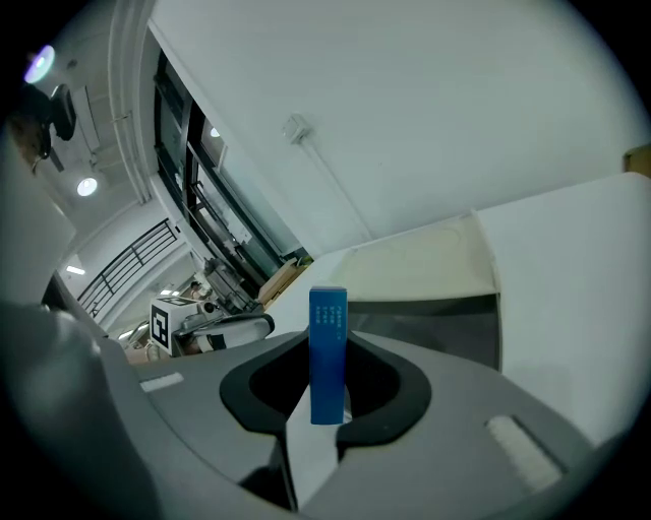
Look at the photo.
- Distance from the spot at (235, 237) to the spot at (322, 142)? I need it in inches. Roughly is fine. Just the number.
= 82
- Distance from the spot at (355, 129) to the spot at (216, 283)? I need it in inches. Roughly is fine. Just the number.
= 125
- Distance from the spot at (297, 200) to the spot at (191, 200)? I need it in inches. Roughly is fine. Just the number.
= 119
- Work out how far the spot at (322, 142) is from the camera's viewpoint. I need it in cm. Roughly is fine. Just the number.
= 46
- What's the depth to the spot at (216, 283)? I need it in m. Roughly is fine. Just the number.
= 2.51
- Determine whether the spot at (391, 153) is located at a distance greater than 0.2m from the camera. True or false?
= true
